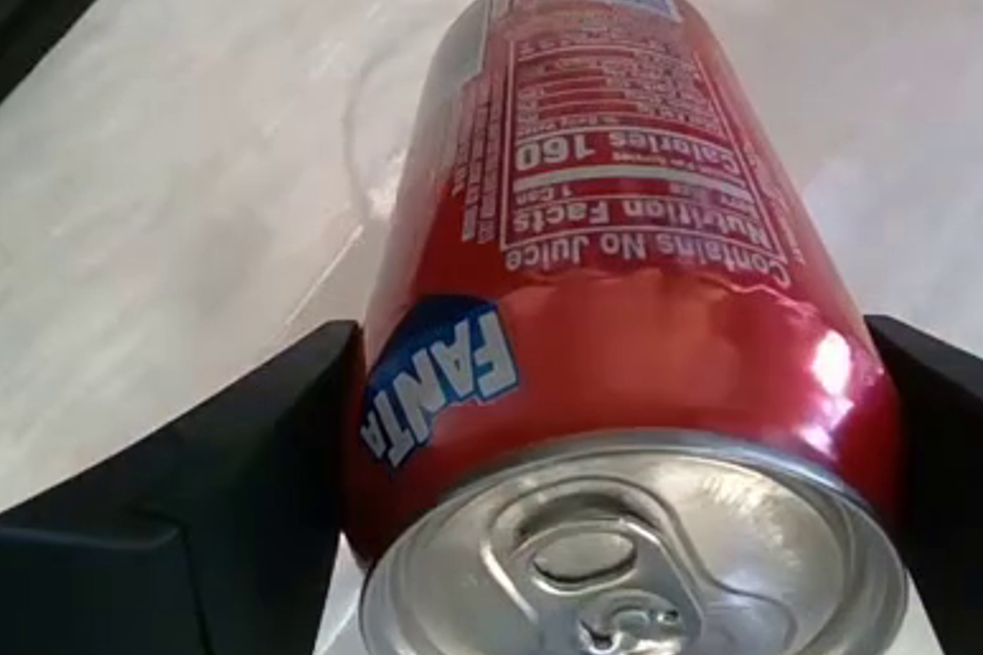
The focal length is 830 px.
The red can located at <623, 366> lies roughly 1.6 in from the fingertips.
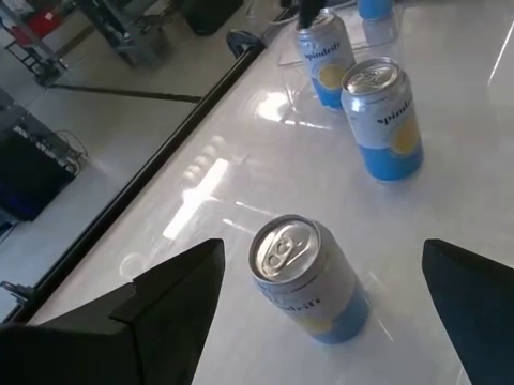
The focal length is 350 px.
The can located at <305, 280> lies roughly 4.7 in from the fingertips.
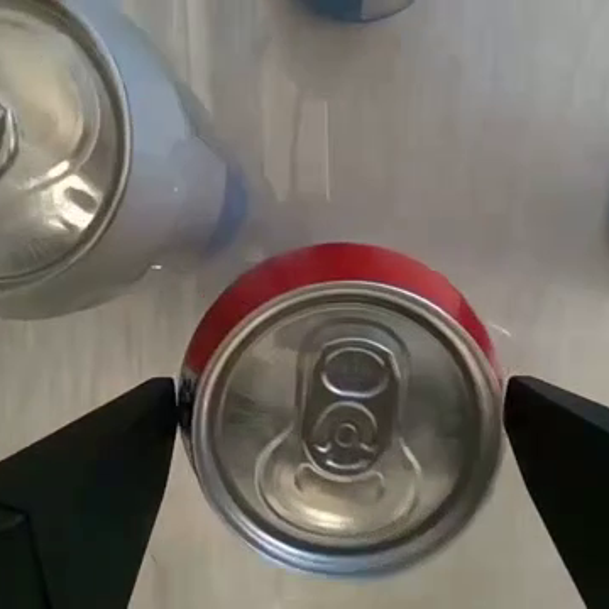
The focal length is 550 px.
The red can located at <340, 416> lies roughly 0.6 in from the fingertips.
